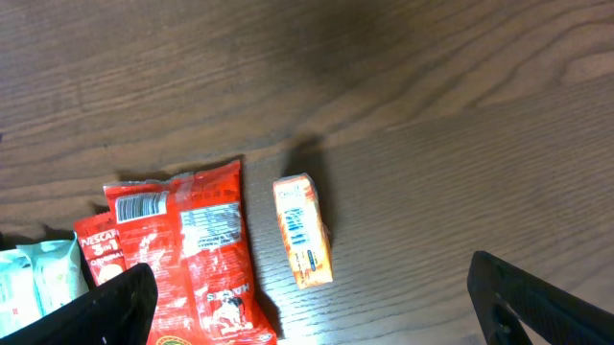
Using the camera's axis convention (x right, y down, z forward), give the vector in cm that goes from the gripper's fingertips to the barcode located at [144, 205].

-12.1, -0.9, 14.1

